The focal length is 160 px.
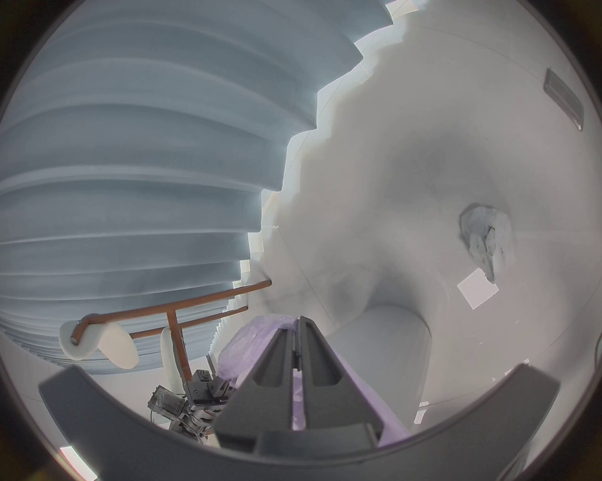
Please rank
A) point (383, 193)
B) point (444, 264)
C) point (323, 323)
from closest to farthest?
point (444, 264)
point (383, 193)
point (323, 323)

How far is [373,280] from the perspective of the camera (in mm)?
343

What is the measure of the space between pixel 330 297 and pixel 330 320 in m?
0.069

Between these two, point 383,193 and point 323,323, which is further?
point 323,323

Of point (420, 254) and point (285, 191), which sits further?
point (285, 191)

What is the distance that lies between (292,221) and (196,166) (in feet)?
1.080

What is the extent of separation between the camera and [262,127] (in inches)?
15.91

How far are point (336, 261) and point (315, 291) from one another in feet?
0.397

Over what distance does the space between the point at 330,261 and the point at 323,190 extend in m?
0.197

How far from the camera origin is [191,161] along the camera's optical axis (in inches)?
12.49

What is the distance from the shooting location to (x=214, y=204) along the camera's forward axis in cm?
49.1

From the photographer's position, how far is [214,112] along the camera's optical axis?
309 mm

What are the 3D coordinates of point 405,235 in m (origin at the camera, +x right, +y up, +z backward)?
(0.208, 0.010, -0.288)

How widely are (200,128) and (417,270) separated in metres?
0.583

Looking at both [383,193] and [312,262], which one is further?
[312,262]

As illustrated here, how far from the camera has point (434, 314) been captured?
0.241 metres

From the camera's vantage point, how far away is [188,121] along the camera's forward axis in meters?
0.288

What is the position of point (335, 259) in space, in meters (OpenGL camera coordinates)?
(0.092, -0.049, -0.420)

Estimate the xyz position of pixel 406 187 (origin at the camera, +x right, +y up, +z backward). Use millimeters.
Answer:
(211, 105, -280)

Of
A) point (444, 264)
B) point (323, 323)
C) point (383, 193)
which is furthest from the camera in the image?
point (323, 323)

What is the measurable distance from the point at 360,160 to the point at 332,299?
14.52 inches

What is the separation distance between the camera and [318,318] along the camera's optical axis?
18.60 inches

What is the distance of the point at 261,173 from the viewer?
45.4 centimetres
